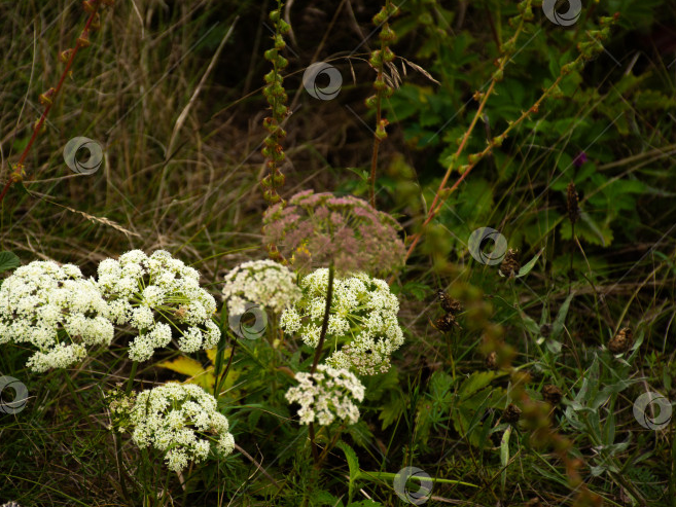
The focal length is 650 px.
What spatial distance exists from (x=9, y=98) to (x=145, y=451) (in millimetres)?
2849

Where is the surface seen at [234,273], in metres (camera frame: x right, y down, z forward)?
(-0.27, 0.05, 1.69)

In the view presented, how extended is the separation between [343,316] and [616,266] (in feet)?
7.72

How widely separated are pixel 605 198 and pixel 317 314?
2356 mm

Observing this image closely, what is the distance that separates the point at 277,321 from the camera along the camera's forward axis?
9.38 ft

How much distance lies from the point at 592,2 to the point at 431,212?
2.15 metres

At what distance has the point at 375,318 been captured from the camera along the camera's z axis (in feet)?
6.95

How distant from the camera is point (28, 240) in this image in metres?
2.98

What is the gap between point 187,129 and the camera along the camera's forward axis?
442 cm

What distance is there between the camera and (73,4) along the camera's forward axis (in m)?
4.38

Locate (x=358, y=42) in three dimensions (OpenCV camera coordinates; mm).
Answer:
(155, -1602, 4925)

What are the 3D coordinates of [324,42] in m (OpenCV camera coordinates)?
(-0.10, -1.62, 4.96)

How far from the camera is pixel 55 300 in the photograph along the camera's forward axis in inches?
70.9

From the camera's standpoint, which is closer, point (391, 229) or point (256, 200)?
point (391, 229)

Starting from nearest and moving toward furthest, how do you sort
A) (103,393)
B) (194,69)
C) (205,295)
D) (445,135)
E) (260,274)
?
(260,274)
(205,295)
(103,393)
(445,135)
(194,69)

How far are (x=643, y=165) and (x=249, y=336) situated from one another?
9.42ft

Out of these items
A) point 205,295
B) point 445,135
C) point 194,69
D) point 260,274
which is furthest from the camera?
point 194,69

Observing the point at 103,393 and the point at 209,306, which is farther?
the point at 103,393

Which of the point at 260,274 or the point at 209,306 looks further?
the point at 209,306

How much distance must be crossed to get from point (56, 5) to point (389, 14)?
122 inches

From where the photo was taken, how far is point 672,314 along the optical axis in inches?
131

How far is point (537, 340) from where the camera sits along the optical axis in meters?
2.38

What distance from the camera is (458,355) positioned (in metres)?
3.07
